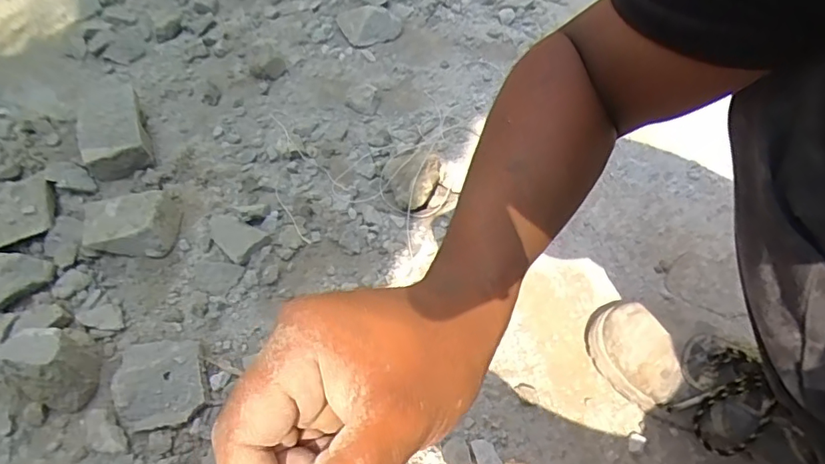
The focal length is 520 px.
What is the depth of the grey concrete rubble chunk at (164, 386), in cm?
51.1
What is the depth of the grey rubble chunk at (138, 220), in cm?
62.2
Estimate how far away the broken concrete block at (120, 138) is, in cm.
73.2
